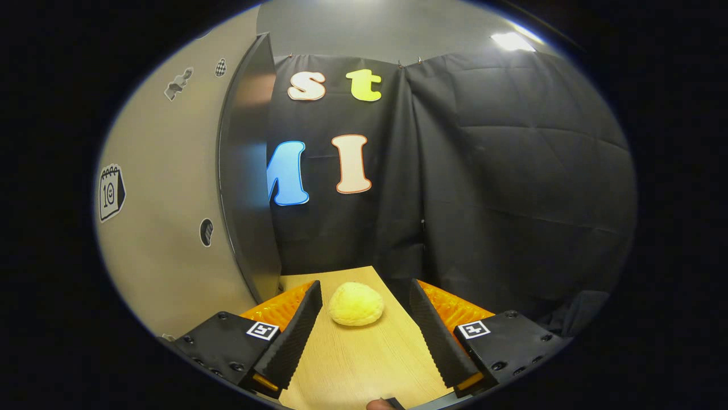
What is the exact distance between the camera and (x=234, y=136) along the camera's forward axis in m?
0.244

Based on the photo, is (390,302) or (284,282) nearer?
(390,302)

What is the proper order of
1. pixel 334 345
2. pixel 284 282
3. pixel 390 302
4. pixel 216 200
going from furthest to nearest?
pixel 284 282, pixel 390 302, pixel 334 345, pixel 216 200

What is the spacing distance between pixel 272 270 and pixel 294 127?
2.055 ft

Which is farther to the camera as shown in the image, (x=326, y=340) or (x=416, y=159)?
(x=416, y=159)

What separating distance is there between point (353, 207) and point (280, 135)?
48.0cm

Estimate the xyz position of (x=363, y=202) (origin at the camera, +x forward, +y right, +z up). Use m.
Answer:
(0.823, -0.009, 0.036)

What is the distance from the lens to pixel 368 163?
796 millimetres

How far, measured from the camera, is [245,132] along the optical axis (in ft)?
0.968

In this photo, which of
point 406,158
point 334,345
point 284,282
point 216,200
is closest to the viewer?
point 216,200

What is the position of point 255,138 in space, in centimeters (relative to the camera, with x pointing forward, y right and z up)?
(37.6, -28.2, 20.8)

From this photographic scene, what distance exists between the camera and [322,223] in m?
0.770

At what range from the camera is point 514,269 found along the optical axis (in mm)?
502

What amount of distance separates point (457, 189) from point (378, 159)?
0.384 m

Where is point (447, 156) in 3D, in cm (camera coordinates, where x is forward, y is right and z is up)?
(70.4, 35.6, 25.7)

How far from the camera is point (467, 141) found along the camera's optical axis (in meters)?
0.619

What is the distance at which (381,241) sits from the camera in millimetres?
885

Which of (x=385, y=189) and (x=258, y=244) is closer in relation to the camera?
(x=258, y=244)

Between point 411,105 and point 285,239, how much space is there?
96.2cm

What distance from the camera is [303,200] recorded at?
707 millimetres

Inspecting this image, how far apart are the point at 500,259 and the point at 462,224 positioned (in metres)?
0.239

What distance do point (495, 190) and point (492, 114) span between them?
355 mm

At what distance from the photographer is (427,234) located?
819 millimetres
